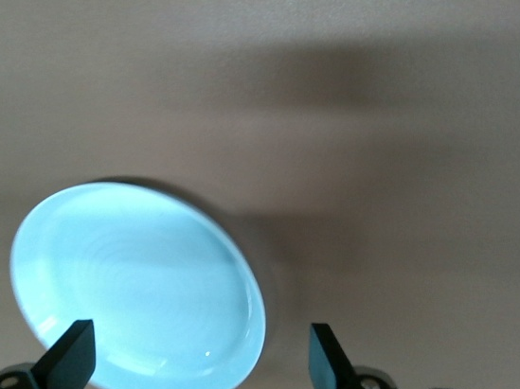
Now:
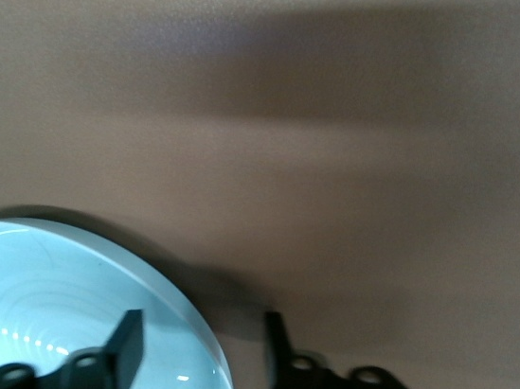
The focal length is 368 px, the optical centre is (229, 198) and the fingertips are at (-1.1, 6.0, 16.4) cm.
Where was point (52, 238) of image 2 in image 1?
[135, 198]
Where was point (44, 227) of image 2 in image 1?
[131, 186]
